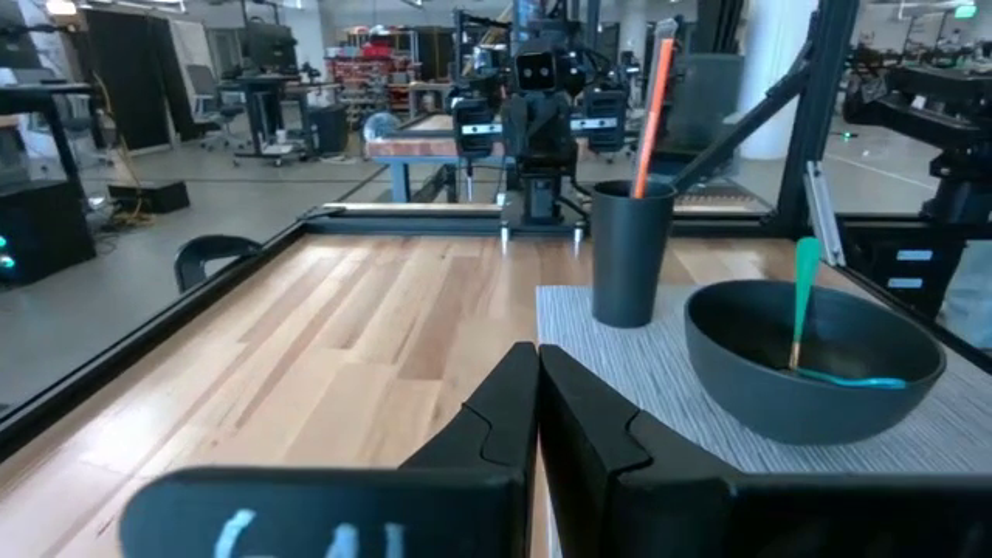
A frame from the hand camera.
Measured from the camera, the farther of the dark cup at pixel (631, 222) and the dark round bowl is the dark cup.
